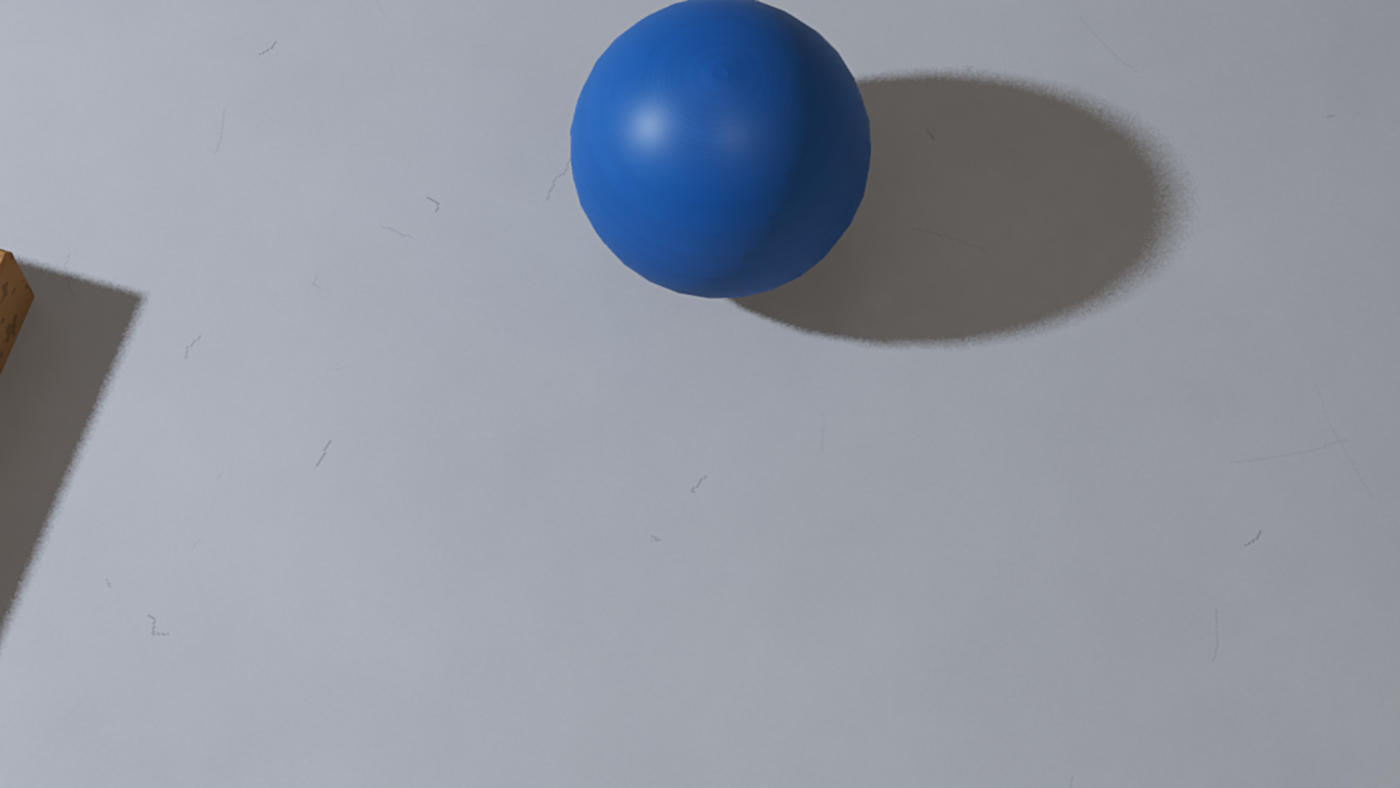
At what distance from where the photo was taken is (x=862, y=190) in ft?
1.768

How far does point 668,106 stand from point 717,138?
0.035 feet

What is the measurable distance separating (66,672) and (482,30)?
0.507 feet

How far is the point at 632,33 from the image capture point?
53.3cm

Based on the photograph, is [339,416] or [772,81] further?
[339,416]

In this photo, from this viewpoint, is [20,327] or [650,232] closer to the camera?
[650,232]

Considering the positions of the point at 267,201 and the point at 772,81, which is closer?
the point at 772,81

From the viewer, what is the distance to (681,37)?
524 mm

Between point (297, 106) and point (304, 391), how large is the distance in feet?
0.205

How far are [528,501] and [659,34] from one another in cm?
9.2

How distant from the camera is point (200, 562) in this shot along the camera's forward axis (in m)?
0.543

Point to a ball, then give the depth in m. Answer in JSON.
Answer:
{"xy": [720, 147], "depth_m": 0.516}

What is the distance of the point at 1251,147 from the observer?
22.64 inches

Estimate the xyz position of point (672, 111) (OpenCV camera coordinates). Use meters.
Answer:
(-0.005, -0.051, 0.517)

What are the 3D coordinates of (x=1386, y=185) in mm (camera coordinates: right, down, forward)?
(136, -41, 571)

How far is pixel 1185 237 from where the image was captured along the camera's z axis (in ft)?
1.862

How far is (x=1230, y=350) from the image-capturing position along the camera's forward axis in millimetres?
558

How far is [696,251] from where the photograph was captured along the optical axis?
525 millimetres
